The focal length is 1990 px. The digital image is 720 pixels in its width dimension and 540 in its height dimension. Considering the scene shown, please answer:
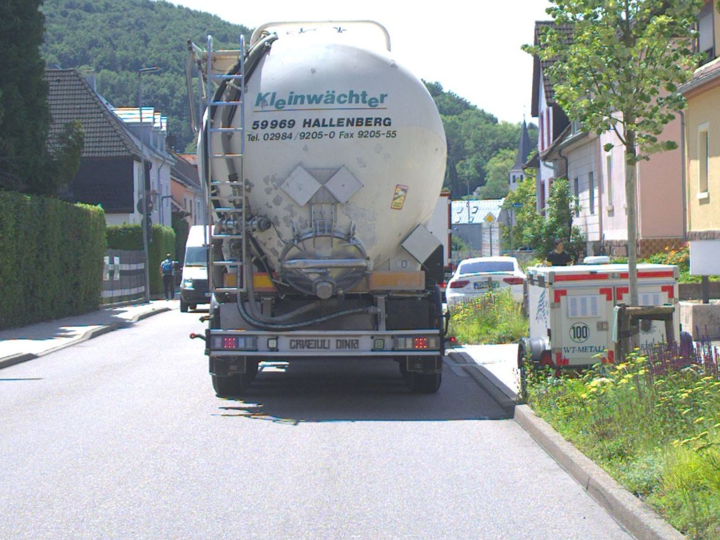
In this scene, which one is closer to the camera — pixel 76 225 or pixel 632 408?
pixel 632 408

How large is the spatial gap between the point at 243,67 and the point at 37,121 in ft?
84.4

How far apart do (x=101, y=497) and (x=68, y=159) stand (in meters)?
36.1

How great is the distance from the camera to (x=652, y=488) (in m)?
11.9

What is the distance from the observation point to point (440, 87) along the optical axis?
64.1ft

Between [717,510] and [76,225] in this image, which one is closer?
[717,510]

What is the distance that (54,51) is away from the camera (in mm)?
49653

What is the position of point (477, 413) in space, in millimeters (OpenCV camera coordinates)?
(1138, 1388, 19288)

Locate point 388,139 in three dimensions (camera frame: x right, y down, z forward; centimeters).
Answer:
(27, -125, 1915)

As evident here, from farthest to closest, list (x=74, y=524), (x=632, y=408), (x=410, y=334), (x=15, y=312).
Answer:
(x=15, y=312), (x=410, y=334), (x=632, y=408), (x=74, y=524)

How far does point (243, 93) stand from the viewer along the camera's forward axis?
63.5 feet

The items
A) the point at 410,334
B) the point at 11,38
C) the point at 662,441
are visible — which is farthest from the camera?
the point at 11,38

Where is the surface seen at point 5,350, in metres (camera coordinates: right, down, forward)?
(-5.83, 1.31, 32.75)

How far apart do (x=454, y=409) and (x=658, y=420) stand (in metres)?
6.45

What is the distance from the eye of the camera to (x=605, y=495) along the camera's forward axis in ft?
41.6

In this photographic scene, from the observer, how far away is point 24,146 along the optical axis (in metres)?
44.9

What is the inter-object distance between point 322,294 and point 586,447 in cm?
531

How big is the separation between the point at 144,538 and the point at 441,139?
9104mm

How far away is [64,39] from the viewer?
158ft

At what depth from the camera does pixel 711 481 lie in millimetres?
11373

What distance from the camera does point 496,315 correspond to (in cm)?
3362

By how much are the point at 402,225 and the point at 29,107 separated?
26.7 meters

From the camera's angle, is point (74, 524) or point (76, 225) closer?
point (74, 524)
